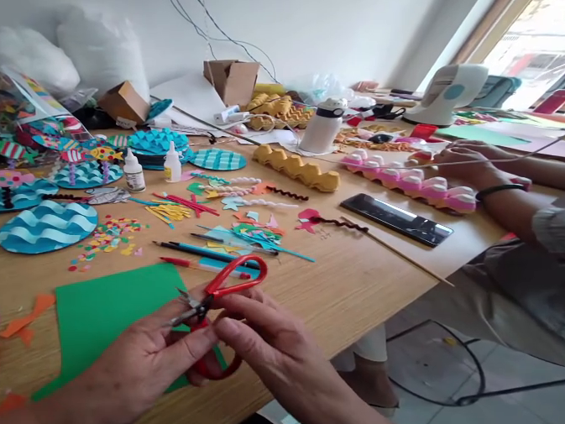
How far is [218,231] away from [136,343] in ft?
0.885

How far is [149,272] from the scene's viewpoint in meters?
0.314

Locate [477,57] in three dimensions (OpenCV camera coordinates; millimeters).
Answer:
(1273, -1418, 2235)

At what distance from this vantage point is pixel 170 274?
31.9 centimetres

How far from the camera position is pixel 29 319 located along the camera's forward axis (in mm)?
223

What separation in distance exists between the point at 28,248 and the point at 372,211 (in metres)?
0.581

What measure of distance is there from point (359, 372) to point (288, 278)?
0.728m

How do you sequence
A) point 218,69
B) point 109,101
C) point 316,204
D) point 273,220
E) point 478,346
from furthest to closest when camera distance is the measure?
point 478,346, point 218,69, point 109,101, point 316,204, point 273,220

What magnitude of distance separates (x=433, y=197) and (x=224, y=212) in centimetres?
42.4

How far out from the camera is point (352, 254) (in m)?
0.449

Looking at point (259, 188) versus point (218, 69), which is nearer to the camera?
point (259, 188)

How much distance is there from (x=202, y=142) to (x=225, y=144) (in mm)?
69

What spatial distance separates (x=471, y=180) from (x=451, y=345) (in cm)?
88.1

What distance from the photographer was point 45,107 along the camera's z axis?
0.432 meters

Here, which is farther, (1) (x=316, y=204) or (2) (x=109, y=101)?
(2) (x=109, y=101)

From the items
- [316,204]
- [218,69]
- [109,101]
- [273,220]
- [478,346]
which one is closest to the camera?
[273,220]

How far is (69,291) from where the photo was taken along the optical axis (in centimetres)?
25.8

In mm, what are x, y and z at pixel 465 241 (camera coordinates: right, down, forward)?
(282, 62, 542)

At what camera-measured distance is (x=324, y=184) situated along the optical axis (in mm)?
582

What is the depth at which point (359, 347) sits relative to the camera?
0.844 metres

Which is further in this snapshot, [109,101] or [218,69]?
[218,69]

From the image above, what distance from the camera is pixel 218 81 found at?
3.203 feet

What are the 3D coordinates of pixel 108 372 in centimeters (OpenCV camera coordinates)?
(-9.8, 12.3, 13.2)
